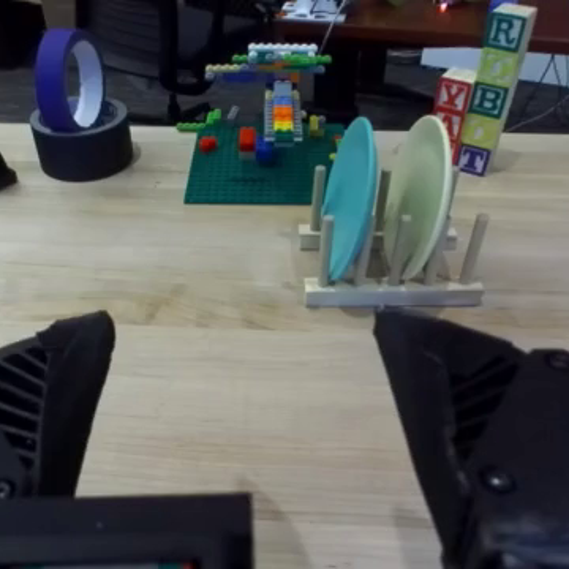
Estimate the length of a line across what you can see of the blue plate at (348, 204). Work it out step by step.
True size ≈ 11.0 cm
Edges: (336, 278), (362, 117)
Size in pixels = √((362 - 336)² + (278 - 117)²) = 163 px
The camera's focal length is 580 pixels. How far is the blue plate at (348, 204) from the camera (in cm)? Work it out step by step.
Depth = focal length × true size / size in pixels = 580 × 11.0 / 163 = 39.1 cm
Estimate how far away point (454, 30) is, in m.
1.244
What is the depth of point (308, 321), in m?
0.407
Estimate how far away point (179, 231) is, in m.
0.492
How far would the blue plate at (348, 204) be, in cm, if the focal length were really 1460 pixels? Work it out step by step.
Depth = focal length × true size / size in pixels = 1460 × 11.0 / 163 = 98.5 cm
